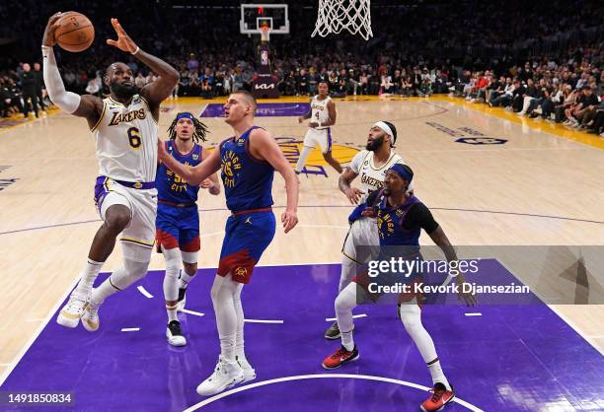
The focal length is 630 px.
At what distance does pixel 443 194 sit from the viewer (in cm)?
1048

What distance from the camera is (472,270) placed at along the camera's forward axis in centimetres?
697

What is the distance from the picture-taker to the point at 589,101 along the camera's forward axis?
17.0 m

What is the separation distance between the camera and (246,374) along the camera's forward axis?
4.60 meters

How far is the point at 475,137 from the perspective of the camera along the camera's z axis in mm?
16656

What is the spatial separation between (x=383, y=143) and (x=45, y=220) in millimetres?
5897

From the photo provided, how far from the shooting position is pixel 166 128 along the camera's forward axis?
18.5 meters

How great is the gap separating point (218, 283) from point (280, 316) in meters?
1.48

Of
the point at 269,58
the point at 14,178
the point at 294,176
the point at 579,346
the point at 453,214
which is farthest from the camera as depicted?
the point at 269,58

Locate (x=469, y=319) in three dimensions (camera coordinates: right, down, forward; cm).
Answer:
(151, 103, 564)

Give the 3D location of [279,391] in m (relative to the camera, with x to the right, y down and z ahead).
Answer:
(-0.16, 1.34, 4.50)

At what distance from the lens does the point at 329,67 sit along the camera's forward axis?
100 ft

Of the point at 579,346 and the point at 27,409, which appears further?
the point at 579,346

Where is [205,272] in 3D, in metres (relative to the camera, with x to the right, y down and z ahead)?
(-1.07, 0.74, 6.96)

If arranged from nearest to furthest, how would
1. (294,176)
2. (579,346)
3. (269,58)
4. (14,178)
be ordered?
(294,176) → (579,346) → (14,178) → (269,58)

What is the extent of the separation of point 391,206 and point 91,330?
101 inches

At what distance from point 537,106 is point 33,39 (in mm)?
25702

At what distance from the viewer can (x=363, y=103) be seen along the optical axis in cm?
2577

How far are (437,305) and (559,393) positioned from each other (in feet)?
5.61

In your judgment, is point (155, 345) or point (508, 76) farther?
point (508, 76)

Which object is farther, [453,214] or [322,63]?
[322,63]

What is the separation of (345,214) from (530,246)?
2.74m

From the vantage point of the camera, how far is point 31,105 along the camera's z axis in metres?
24.0
